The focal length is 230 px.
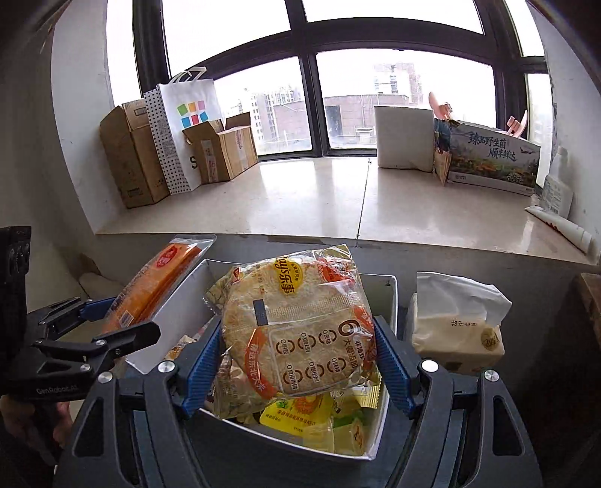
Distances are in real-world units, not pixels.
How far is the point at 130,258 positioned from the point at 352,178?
693 mm

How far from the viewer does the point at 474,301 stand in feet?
0.661

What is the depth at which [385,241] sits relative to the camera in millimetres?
306

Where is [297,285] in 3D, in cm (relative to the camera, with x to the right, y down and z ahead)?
(0.1, 1.3, 11.4)

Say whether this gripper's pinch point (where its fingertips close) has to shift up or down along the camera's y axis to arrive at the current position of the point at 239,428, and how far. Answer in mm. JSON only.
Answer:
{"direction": "down", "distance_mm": 100}

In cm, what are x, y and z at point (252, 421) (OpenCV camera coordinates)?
(-5.6, 20.5, 23.7)

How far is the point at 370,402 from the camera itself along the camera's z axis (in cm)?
17.0

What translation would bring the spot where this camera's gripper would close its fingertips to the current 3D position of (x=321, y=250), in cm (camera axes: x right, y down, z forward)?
(1.4, -4.2, 0.8)

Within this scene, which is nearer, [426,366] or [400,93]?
[426,366]

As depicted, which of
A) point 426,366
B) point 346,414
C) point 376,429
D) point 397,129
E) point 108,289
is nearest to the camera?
point 426,366

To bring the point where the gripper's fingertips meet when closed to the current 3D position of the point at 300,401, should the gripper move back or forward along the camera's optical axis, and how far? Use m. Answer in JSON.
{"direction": "forward", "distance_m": 0.086}

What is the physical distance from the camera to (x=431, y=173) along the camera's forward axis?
0.524 meters

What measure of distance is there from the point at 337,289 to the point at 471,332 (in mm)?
225

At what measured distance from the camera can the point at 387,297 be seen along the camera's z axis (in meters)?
0.271

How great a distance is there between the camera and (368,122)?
68.3 centimetres

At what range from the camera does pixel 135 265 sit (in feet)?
1.982

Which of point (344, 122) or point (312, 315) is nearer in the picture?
point (312, 315)

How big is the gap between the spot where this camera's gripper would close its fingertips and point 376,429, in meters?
0.115

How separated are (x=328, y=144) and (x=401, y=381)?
2.783ft

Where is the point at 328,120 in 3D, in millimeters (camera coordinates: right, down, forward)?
(117, -506, 720)

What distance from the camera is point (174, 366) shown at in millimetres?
72

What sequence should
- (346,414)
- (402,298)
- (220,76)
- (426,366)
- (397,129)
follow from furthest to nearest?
1. (220,76)
2. (397,129)
3. (402,298)
4. (346,414)
5. (426,366)

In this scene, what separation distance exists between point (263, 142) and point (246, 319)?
2.955ft

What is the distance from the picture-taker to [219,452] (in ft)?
0.688

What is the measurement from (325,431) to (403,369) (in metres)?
0.181

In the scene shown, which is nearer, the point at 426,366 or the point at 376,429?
the point at 426,366

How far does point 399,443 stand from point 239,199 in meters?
0.561
